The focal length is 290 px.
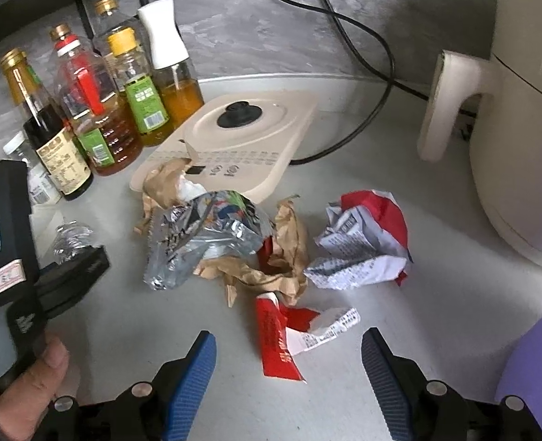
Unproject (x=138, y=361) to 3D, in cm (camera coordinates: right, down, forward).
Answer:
(-10.0, 10.0, 17.8)

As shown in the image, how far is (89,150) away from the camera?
0.34 metres

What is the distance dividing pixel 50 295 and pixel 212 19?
15.71 inches

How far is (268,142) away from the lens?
11.31 inches

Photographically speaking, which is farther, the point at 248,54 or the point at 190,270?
the point at 248,54

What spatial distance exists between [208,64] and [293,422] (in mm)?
465

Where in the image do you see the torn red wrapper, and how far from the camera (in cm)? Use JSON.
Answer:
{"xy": [280, 336], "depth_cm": 14.7}

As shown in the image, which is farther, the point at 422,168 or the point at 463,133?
the point at 463,133

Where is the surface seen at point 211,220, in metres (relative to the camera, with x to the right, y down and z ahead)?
(-0.035, -0.001, 0.168)

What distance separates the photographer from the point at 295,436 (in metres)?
0.13

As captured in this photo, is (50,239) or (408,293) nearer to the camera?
(408,293)

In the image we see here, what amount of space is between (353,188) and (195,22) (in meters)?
0.34

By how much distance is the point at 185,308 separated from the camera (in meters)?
0.20

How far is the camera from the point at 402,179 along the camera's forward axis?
0.26 metres

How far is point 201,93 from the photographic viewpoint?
429 millimetres

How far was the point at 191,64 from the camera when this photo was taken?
0.37 meters

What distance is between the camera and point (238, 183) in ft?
0.81

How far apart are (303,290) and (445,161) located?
227 millimetres
